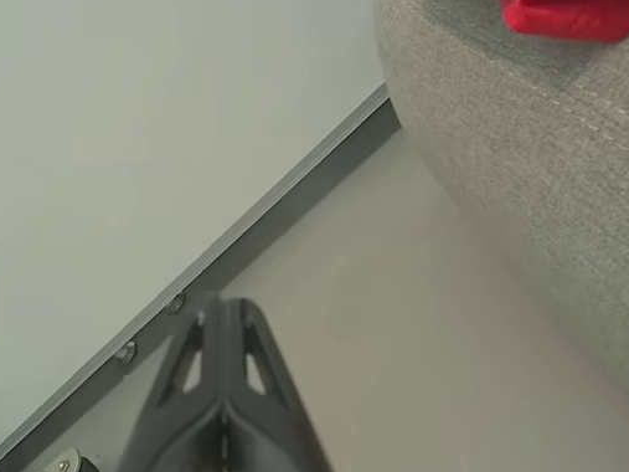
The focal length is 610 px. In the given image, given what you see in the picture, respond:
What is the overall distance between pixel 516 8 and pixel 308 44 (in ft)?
1.48

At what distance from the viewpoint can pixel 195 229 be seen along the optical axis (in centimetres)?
70.9

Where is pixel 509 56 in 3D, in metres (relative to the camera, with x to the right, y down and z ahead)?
(0.073, -0.068, 0.250)

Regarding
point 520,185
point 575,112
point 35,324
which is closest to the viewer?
point 575,112

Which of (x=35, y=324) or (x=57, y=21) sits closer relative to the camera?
(x=57, y=21)

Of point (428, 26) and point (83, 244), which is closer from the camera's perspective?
point (428, 26)

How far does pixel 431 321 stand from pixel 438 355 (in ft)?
0.12

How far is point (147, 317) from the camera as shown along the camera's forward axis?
2.485ft

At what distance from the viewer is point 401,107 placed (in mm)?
361

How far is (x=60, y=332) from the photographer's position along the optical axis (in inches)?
28.35

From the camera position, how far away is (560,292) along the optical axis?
10.75 inches

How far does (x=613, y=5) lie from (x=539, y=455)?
376 mm

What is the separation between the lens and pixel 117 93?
0.58 metres

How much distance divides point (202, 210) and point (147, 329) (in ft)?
0.84

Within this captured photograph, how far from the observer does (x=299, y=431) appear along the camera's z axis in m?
0.07

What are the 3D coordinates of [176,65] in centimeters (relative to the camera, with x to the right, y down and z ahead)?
(-13.5, -16.8, 59.2)

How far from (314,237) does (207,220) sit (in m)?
0.13

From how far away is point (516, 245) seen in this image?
0.957ft

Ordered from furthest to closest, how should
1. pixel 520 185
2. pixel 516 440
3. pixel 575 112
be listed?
pixel 516 440 → pixel 520 185 → pixel 575 112

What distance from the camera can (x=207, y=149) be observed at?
2.151 ft

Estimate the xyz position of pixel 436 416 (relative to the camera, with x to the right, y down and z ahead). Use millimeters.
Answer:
(103, 157, 546)

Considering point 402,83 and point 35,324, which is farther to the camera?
point 35,324

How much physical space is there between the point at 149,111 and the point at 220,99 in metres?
0.07
